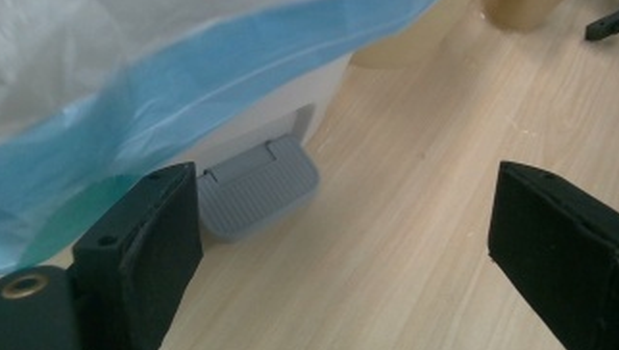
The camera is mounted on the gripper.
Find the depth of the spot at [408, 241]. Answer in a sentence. The spot at [408, 241] lies at roughly 26 cm from the camera.
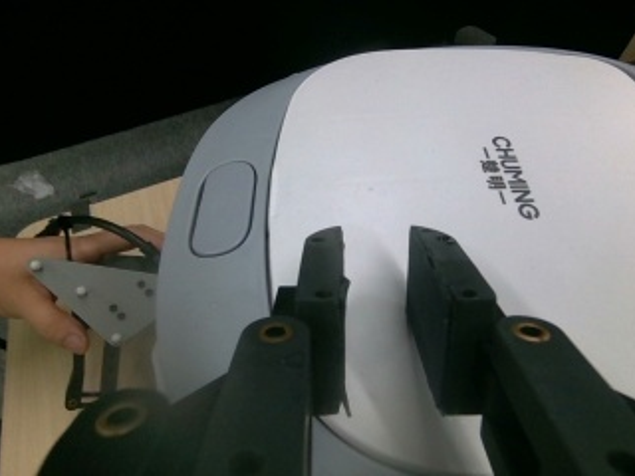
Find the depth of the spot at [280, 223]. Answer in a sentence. The spot at [280, 223] lies at roughly 14 cm from the camera.
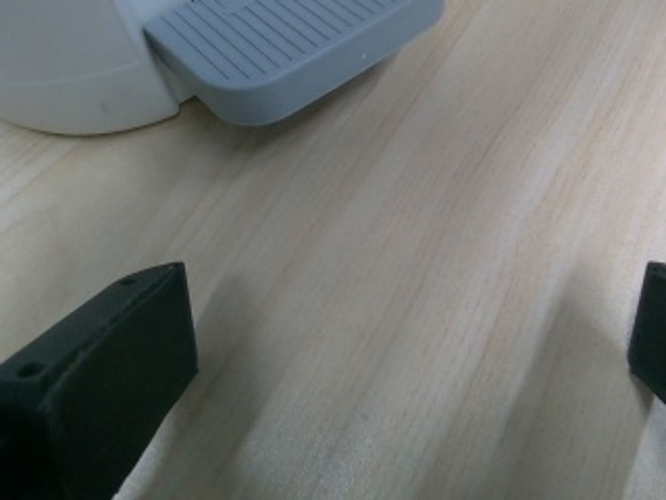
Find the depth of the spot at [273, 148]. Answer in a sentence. The spot at [273, 148] lies at roughly 13 cm from the camera.
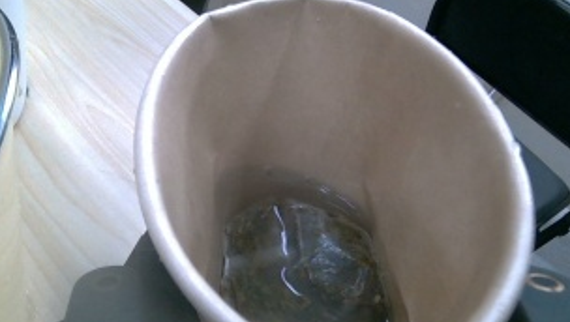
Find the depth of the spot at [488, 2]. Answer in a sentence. The spot at [488, 2] lies at roughly 71 cm from the camera.
